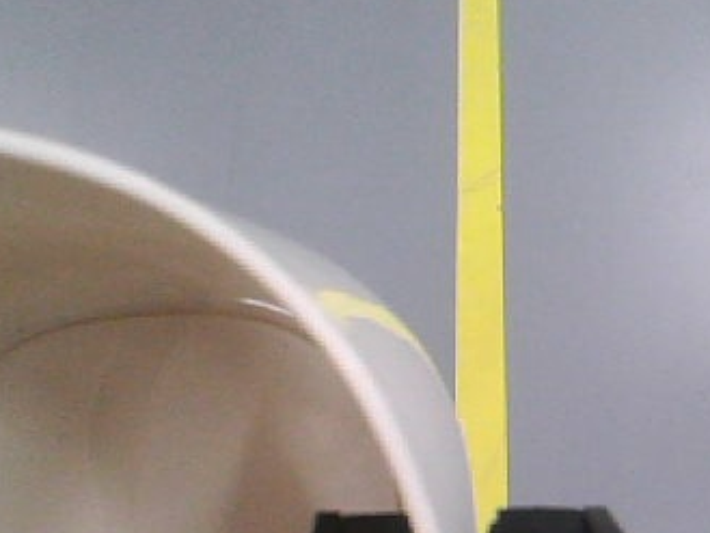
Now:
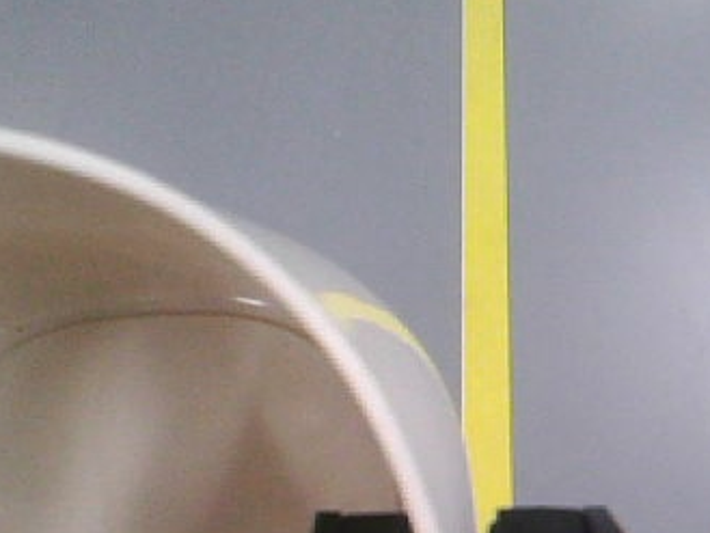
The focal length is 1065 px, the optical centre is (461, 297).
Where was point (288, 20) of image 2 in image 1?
[289, 12]
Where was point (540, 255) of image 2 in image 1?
[539, 243]
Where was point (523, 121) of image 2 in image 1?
[522, 111]
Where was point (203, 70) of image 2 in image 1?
[206, 61]
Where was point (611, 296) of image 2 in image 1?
[610, 283]
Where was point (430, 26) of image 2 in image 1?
[430, 18]
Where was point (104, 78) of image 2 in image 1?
[107, 70]
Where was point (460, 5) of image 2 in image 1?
out of view
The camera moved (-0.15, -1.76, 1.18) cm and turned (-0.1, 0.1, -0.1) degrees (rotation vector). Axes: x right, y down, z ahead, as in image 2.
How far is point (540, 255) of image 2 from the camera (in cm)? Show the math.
Same point in image 1: (539, 243)
Lens distortion: small
With the camera's turn undone = (539, 243) rotated by (0.1, -0.1, 0.1) degrees = (537, 241)
Parallax in y = 241 − 255 = -14 px
Pixels from centre = 241 − 297 = -56 px
Depth = (focal length × move down − pixels from centre × move ahead) / parallax = (1065 × (-1.76) − (-56) × 1.18) / (-14) = (-1874.4 − (-66.08)) / (-14) = -1808.32 / (-14) = 129.2 cm
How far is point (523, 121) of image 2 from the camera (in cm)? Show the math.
Same point in image 1: (522, 111)
Lens distortion: small
With the camera's turn undone = (522, 111) rotated by (0.1, -0.1, 0.1) degrees = (520, 109)
Parallax in y = 109 − 121 = -12 px
Pixels from centre = 109 − 297 = -188 px
Depth = (focal length × move down − pixels from centre × move ahead) / parallax = (1065 × (-1.76) − (-188) × 1.18) / (-12) = (-1874.4 − (-221.84)) / (-12) = -1652.56 / (-12) = 137.7 cm
